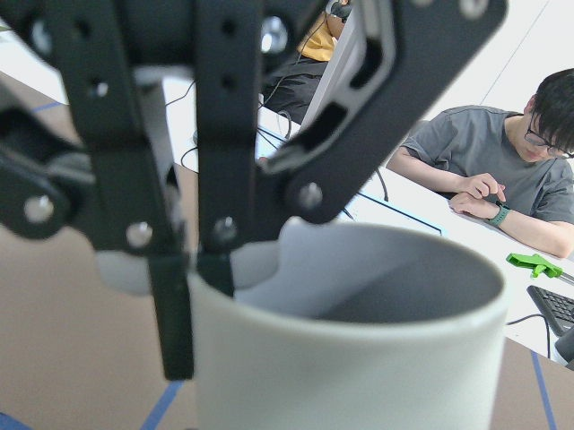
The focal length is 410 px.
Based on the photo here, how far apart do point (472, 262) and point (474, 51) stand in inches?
2.76

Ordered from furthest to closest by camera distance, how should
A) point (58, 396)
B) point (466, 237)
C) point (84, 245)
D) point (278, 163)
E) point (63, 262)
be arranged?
point (466, 237), point (84, 245), point (63, 262), point (58, 396), point (278, 163)

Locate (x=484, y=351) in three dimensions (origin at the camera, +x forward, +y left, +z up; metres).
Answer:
(0.093, -0.044, -0.031)

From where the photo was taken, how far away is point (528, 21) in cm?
198.2

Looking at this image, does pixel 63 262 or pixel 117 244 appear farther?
pixel 63 262

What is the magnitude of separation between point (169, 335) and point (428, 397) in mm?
65

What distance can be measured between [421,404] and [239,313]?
4.3 centimetres

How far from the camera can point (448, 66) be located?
0.083 metres

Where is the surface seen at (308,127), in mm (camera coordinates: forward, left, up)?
(102, -5, 21)

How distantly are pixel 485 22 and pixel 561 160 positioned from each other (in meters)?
1.439

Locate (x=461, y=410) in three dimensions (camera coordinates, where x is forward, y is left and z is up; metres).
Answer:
(0.094, -0.040, -0.045)

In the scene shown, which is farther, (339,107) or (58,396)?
(58,396)

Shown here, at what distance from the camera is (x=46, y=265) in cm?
39.9

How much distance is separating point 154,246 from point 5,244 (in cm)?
39.1

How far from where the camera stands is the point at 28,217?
0.294ft

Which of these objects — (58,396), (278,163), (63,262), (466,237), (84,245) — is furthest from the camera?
(466,237)

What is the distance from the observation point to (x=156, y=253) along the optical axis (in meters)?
0.097

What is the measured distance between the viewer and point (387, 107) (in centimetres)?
8.6

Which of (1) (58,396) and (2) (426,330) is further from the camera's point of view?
(1) (58,396)

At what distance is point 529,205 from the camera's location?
127.4cm

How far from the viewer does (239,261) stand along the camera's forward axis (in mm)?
101

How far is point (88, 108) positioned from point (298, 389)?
70 millimetres

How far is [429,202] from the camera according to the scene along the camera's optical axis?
116.0 cm
